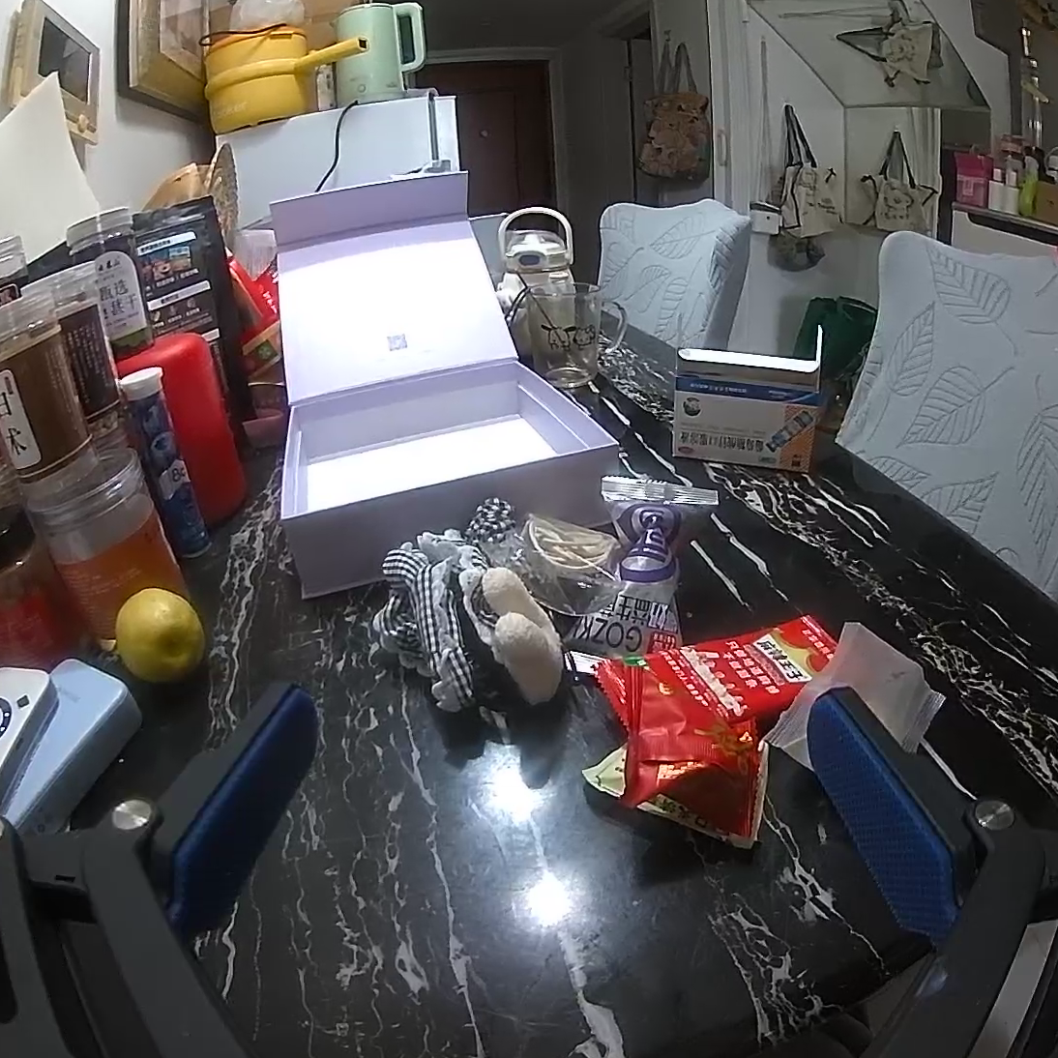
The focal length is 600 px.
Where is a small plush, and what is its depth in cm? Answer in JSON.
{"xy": [508, 618], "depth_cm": 24.2}
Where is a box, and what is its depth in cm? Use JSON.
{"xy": [739, 408], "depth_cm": 45.4}
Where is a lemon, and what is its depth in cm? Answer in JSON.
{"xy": [159, 627], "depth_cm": 26.2}
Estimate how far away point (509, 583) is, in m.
0.259
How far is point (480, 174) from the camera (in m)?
3.548
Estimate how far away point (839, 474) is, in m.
0.460
